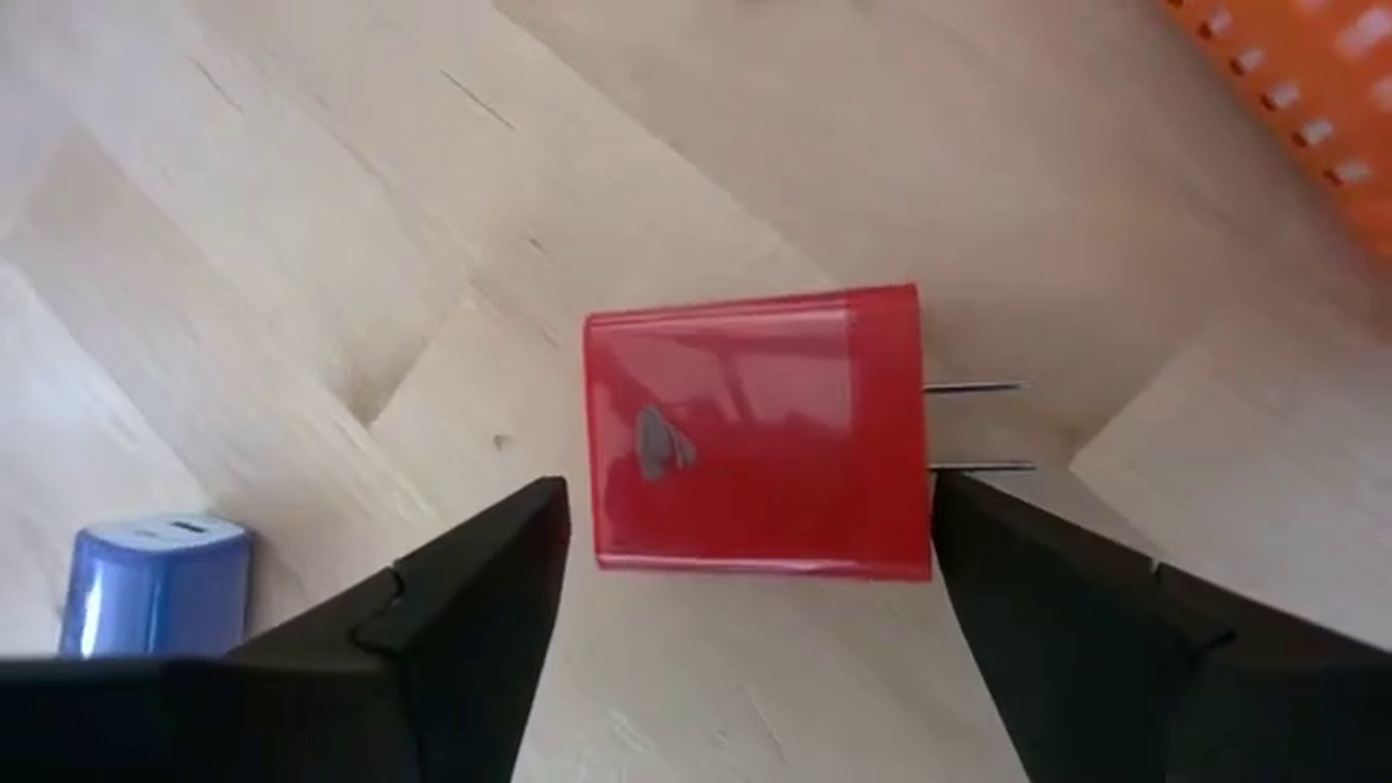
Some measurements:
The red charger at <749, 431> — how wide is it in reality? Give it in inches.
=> 2.1 inches
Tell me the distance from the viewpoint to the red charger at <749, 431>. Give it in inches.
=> 4.2 inches
